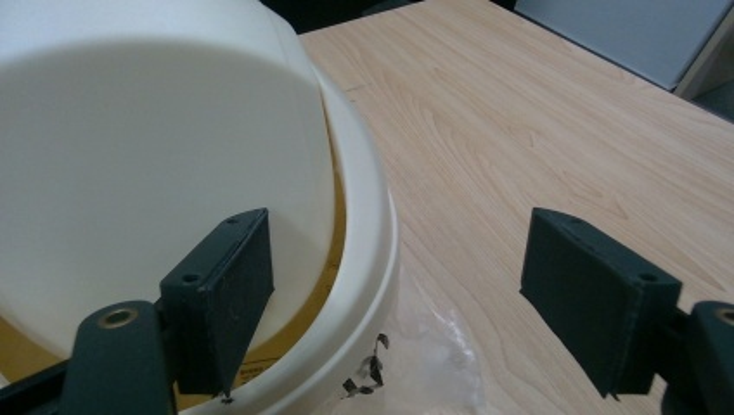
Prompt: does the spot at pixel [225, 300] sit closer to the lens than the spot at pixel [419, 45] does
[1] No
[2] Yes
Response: 2

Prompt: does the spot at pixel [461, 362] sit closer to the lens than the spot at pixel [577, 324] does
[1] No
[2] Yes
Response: 1

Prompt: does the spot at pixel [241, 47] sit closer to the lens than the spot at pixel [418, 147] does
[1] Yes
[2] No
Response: 1

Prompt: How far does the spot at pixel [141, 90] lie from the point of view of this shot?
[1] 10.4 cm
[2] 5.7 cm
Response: 1

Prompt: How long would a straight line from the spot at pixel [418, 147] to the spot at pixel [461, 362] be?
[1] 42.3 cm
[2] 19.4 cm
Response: 2

